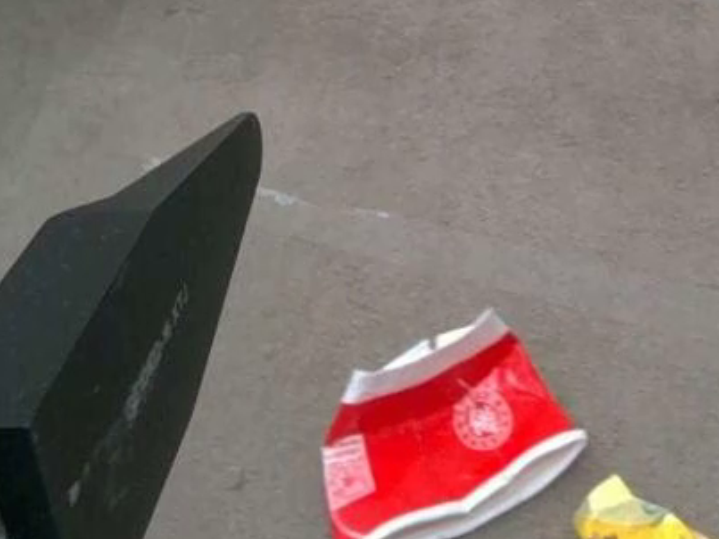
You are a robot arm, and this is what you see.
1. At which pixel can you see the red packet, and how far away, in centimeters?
(x=446, y=439), 58.5 cm
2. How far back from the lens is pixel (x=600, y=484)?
53.7 cm
